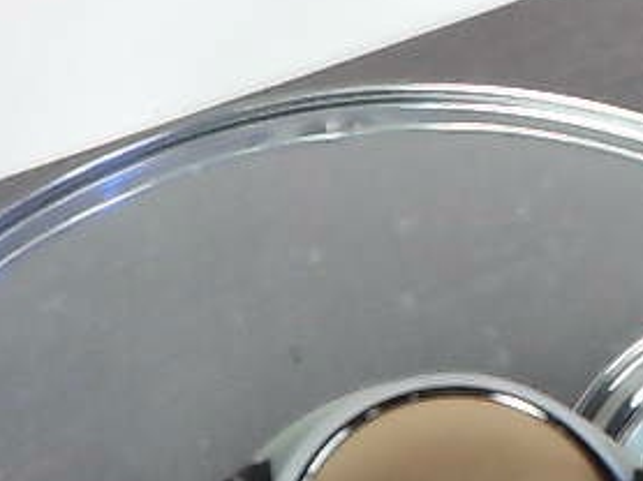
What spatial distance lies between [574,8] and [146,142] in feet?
2.333

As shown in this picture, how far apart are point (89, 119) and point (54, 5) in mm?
96

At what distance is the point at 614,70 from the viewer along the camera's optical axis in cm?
77.3

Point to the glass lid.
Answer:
(158, 348)

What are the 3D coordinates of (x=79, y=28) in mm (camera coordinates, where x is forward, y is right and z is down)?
(804, -174, -154)

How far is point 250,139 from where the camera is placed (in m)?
0.198

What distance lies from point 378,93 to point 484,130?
2.3cm

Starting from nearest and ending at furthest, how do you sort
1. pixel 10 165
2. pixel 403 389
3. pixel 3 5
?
pixel 403 389
pixel 3 5
pixel 10 165

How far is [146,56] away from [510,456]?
0.747 m

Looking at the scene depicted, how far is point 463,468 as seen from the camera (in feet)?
0.367

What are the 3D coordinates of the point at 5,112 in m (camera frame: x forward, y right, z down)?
(0.836, -0.235, -0.096)

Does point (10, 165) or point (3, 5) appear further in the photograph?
point (10, 165)

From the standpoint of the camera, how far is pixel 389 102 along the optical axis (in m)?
0.196

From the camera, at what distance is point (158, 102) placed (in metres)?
0.852

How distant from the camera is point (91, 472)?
1.875 feet

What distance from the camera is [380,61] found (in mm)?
868

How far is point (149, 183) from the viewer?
200 millimetres

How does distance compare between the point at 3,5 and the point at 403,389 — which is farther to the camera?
the point at 3,5
